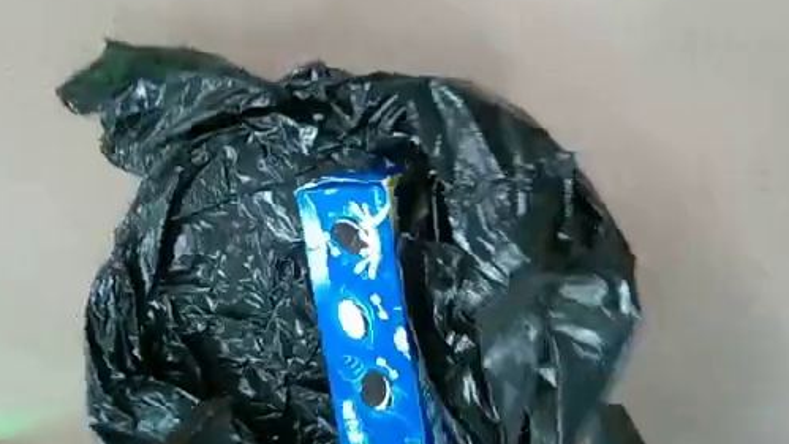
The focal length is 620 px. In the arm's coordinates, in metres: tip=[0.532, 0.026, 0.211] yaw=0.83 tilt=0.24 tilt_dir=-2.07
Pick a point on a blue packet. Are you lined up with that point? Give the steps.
Blue packet: pixel (392, 441)
Going straight down, the gripper lands at: (491, 286)
Error right in the picture ≈ -0.062 m
Error up in the picture ≈ -0.110 m
Picture right, in the arm's axes = (cos(yaw), sin(yaw)) = (cos(0.83), sin(0.83)) = (0.675, 0.738)
Picture up, in the arm's axes = (-sin(yaw), cos(yaw)) = (-0.738, 0.675)
Move = error right · picture right + error up · picture up = -0.062 · (0.675, 0.738) + (-0.110) · (-0.738, 0.675) = (0.039, -0.120) m
Goal = tip + move = (0.532, 0.026) + (0.039, -0.120) = (0.571, -0.094) m
Length of the move = √(0.039² + (-0.120)²) = 0.126 m
Lined up (within 0.02 m)? 0.126 ≥ 0.02, so no
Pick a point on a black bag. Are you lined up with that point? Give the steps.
Black bag: pixel (200, 313)
Going straight down, the gripper lands at: (491, 286)
Error right in the picture ≈ -0.223 m
Error up in the picture ≈ -0.069 m
Picture right, in the arm's axes = (cos(yaw), sin(yaw)) = (cos(0.83), sin(0.83)) = (0.675, 0.738)
Picture up, in the arm's axes = (-sin(yaw), cos(yaw)) = (-0.738, 0.675)
Move = error right · picture right + error up · picture up = -0.223 · (0.675, 0.738) + (-0.069) · (-0.738, 0.675) = (-0.100, -0.211) m
Goal = tip + move = (0.532, 0.026) + (-0.100, -0.211) = (0.432, -0.185) m
Length of the move = √((-0.100)² + (-0.211)²) = 0.233 m
Lined up (within 0.02 m)? 0.233 ≥ 0.02, so no
